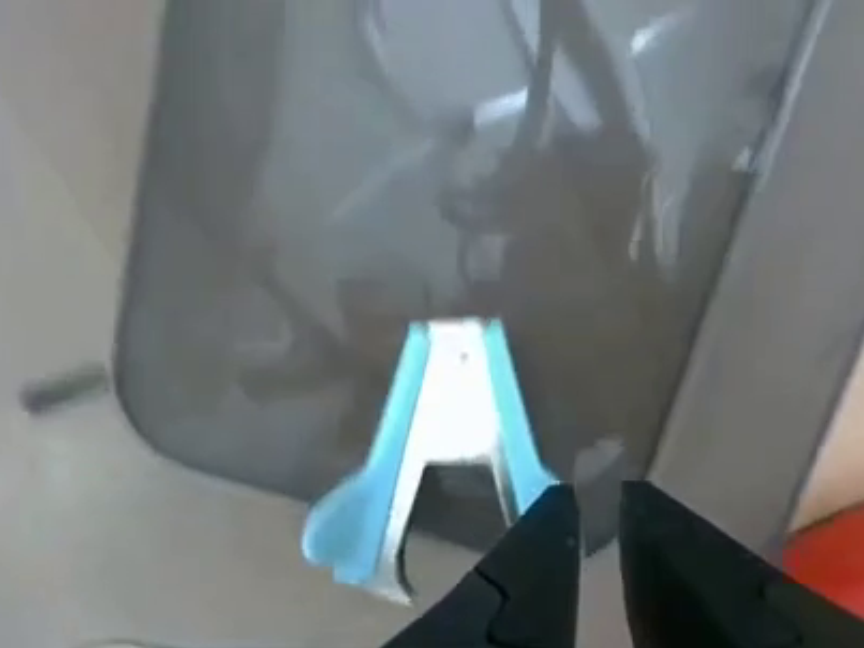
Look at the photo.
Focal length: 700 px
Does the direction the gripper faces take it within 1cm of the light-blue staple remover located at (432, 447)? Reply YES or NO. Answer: NO
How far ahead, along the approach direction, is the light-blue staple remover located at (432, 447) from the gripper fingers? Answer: ~0.024m
